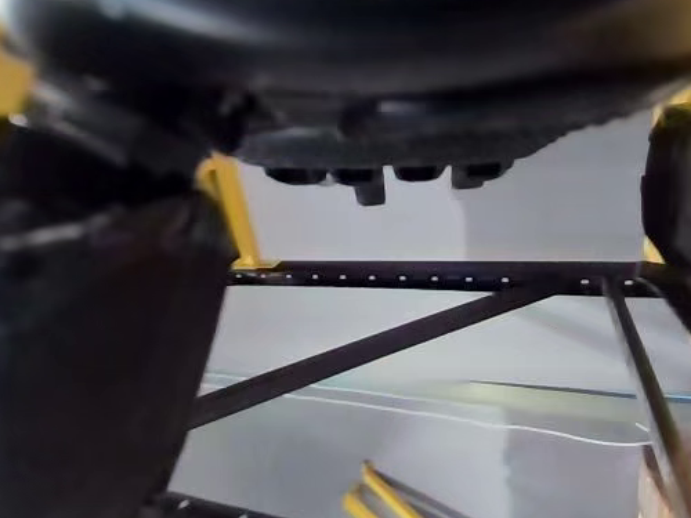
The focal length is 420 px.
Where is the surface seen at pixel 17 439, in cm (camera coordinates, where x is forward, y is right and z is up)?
(4.5, -3.5, -2.0)

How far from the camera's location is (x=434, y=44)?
0.157ft

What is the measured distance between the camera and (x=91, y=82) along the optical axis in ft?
0.163

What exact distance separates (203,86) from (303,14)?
0.015 meters

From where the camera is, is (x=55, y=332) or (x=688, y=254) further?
(x=688, y=254)

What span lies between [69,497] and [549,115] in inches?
3.19

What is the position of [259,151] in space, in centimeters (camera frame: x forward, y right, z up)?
(6.9, -1.4, 1.8)

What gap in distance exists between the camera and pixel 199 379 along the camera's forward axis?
0.067m

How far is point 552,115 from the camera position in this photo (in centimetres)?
6.0

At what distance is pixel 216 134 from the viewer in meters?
0.061

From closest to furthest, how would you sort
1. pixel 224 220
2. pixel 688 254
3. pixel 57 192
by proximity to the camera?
pixel 57 192 < pixel 224 220 < pixel 688 254

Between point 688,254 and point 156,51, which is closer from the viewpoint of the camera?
point 156,51

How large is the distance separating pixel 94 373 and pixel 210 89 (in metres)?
0.037

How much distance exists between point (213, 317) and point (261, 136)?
0.029m

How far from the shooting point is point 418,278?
64.3cm

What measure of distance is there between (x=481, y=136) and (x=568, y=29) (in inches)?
0.80

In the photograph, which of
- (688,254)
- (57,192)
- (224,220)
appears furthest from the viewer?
(688,254)

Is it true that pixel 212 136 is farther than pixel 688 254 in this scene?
No

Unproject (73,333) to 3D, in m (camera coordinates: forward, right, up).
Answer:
(0.046, -0.029, -0.008)

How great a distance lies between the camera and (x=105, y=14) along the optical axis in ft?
0.145

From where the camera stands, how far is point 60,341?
0.148 feet

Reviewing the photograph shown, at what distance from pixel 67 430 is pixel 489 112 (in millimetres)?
69

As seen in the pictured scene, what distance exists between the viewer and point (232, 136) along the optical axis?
6.3 cm
